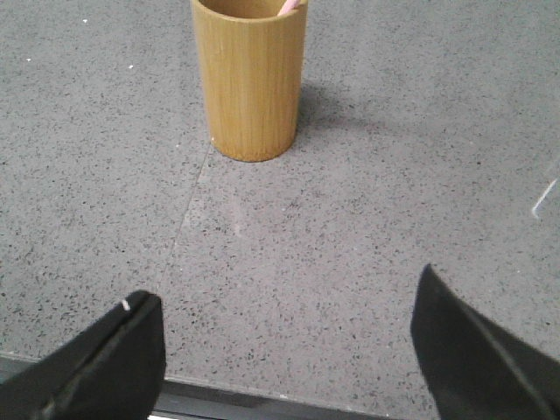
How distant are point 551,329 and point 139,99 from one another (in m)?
0.390

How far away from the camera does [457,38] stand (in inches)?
19.62

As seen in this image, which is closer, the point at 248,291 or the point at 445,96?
the point at 248,291

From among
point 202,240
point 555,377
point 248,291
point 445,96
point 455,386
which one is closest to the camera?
point 555,377

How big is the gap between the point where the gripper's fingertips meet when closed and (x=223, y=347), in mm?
175

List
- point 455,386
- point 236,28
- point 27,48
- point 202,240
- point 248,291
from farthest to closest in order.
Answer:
1. point 27,48
2. point 202,240
3. point 248,291
4. point 236,28
5. point 455,386

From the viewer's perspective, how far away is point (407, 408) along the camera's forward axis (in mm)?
256

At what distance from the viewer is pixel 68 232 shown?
0.327 metres

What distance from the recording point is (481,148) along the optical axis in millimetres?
390

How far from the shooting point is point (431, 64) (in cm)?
46.7

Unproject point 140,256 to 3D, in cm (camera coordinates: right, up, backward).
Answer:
(-10.0, -4.2, -31.5)

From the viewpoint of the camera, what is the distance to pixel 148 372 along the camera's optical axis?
104mm

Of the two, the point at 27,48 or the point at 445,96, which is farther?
the point at 27,48

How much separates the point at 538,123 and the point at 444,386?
39.6 cm

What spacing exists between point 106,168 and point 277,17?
7.61 inches

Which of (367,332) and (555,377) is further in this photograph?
(367,332)

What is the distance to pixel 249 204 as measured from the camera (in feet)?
1.136

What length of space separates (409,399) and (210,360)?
12.3cm

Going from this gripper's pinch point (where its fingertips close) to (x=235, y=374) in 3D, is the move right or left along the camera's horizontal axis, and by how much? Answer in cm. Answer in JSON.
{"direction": "left", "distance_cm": 2.8}

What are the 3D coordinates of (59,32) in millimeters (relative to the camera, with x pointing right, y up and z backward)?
(-245, 189, -491)

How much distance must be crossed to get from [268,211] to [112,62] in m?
0.256

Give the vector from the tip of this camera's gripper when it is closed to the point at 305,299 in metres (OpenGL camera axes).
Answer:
(0.017, -0.037, -0.181)

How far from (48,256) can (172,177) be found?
0.359ft

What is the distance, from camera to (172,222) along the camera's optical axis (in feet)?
1.097

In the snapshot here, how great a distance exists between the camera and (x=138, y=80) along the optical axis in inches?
17.40

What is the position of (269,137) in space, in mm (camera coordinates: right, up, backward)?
(-7, 51, -355)

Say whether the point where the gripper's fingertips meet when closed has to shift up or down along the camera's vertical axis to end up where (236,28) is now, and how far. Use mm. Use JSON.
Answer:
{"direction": "up", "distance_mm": 141}
